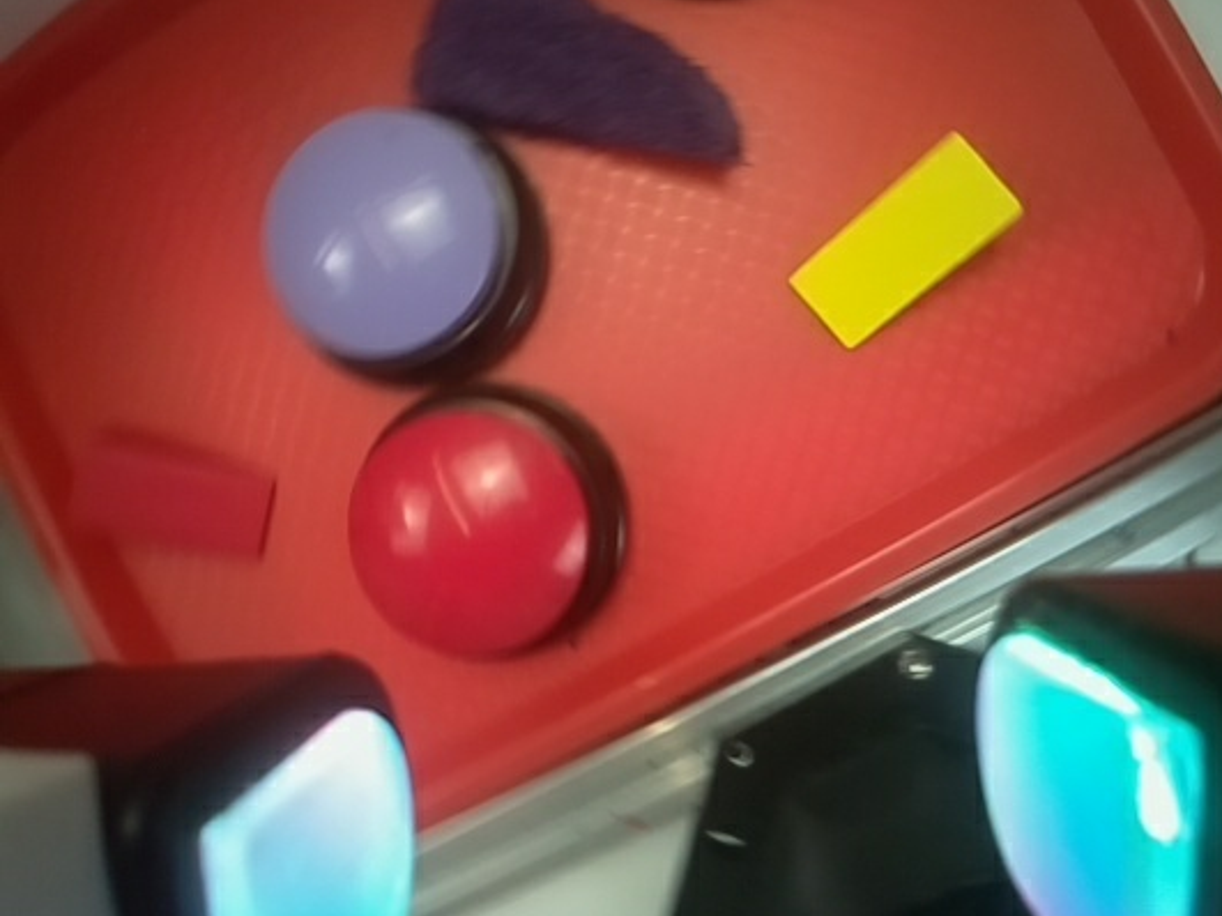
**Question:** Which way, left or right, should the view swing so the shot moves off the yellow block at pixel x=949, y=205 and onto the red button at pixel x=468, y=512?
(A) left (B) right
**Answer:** A

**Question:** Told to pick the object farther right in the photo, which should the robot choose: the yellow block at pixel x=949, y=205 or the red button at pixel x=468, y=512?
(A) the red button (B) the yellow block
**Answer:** B

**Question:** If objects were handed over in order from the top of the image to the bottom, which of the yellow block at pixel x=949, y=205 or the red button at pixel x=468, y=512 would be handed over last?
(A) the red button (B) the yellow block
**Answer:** A

